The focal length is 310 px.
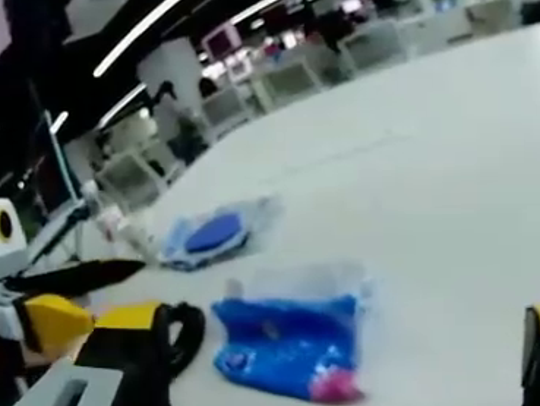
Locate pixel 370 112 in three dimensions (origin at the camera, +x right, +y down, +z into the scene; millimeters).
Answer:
(209, -191, 607)

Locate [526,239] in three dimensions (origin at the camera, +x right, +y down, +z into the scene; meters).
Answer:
(0.191, 0.034, 0.176)

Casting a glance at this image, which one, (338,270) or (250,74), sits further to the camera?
(250,74)

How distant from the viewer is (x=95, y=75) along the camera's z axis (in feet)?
14.678

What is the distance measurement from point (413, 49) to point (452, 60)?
5.412ft

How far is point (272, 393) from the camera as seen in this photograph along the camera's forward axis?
7.98 inches

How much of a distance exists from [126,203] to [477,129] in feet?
8.032

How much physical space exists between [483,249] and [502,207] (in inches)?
2.07

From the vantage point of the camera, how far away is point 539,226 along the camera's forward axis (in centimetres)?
17.5

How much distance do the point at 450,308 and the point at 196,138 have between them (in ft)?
11.234

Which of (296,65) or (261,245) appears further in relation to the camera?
(296,65)

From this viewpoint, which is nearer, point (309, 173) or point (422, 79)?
point (309, 173)

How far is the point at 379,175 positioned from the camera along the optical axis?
37.7 centimetres

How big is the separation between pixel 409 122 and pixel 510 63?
30.2cm

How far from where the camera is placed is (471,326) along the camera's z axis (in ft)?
0.520

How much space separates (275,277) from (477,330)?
0.675 ft

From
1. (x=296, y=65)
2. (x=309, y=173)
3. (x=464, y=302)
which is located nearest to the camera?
(x=464, y=302)

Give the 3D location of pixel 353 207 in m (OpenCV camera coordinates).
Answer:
(0.096, 0.006, 0.351)

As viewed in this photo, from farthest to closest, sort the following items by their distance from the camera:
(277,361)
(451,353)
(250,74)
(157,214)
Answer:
(250,74), (157,214), (277,361), (451,353)

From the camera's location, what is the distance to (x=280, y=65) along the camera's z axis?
7.538 feet

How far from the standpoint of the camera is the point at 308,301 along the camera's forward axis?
21.2cm

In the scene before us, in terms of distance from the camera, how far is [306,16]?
2.863 m

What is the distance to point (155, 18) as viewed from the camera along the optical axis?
155.33 inches
